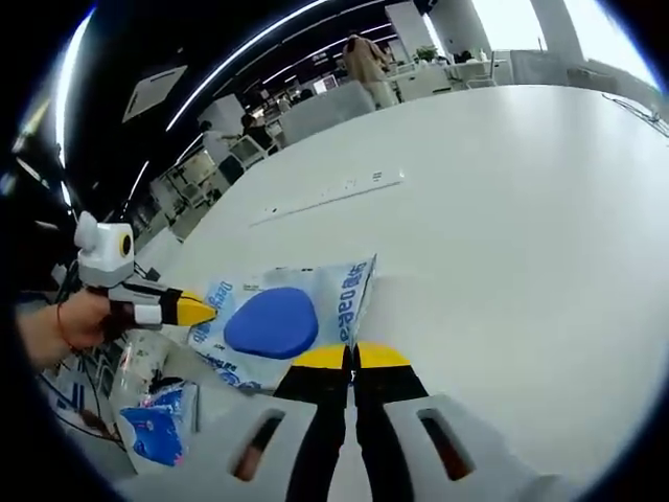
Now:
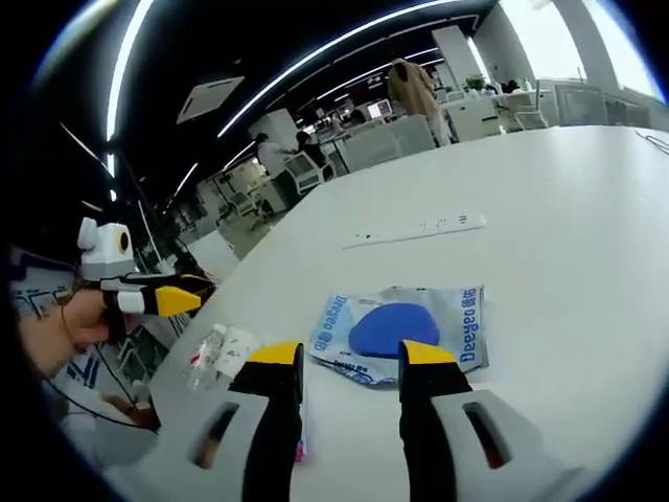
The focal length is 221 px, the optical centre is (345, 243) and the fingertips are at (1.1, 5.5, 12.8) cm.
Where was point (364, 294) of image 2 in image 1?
[250, 278]
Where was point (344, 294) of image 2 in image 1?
[230, 280]
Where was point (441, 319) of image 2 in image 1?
[320, 306]
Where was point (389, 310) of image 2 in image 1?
[269, 296]
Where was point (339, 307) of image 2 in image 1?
[223, 295]
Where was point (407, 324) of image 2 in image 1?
[284, 313]
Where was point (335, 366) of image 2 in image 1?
[209, 361]
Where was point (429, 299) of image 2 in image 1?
[312, 281]
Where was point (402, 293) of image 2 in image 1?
[287, 275]
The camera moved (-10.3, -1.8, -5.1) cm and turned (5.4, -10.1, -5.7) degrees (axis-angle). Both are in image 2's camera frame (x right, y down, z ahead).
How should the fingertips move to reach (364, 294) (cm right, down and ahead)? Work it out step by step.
Same point in image 1: (250, 278)
Lens distortion: too large to triangulate
Depth by eye ≈ 31.0 cm
Right of the camera ≈ 2.6 cm
Down from the camera ≈ 7.3 cm
From the fingertips = (right, down, depth) - fingertips = (2.6, 7.3, 31.0) - (1.1, 5.5, 12.8) = (1.5, 1.8, 18.2) cm
Would the fingertips close on that exact spot? no
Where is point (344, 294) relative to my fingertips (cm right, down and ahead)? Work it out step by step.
Same point in image 1: (230, 280)
Lens distortion: too large to triangulate
Depth by eye ≈ 32.2 cm
Right of the camera = (x - centre x) · depth / focal length = (344 - 345) · 32.2 / 221 = -0.1 cm
Down from the camera = (y - centre y) · depth / focal length = (294 - 243) · 32.2 / 221 = 7.4 cm
From the fingertips = (right, down, depth) - fingertips = (-0.1, 7.4, 32.2) - (1.1, 5.5, 12.8) = (-1.2, 1.9, 19.4) cm
Would the fingertips close on that exact spot? no
